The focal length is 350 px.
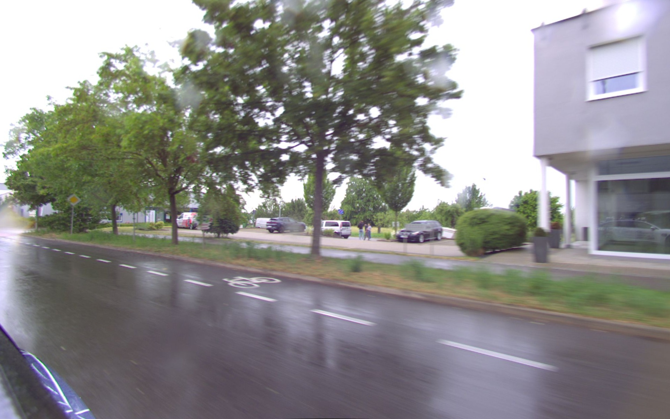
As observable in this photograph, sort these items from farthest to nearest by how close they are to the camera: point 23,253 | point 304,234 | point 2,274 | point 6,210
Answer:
point 6,210 → point 304,234 → point 23,253 → point 2,274

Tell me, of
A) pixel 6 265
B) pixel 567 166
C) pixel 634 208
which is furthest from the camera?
pixel 567 166

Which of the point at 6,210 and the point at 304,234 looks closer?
the point at 304,234

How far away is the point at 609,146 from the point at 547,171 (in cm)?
159

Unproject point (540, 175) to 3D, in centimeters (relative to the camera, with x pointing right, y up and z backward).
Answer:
(649, 99, -1071)

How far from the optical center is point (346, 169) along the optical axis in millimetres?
11193

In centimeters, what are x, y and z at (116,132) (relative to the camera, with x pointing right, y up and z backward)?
(-745, 257, -1217)

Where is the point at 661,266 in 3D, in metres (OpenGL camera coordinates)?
(8.48, -1.45, -8.89)

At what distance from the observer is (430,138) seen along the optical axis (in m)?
10.0

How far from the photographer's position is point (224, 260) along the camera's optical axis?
32.6 ft

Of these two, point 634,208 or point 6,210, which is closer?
point 634,208

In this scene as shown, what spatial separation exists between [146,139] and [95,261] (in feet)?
14.3

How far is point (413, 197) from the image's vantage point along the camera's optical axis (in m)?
26.5

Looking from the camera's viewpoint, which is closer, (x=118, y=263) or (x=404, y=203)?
(x=118, y=263)

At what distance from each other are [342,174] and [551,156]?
6550 mm

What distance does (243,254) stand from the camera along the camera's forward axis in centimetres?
1040

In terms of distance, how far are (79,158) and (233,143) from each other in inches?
338

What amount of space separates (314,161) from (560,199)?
1666 inches

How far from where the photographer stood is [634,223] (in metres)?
9.99

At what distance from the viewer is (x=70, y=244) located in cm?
1919

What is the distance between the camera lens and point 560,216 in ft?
136

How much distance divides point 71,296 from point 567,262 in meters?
25.7

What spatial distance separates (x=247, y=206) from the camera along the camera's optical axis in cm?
1499
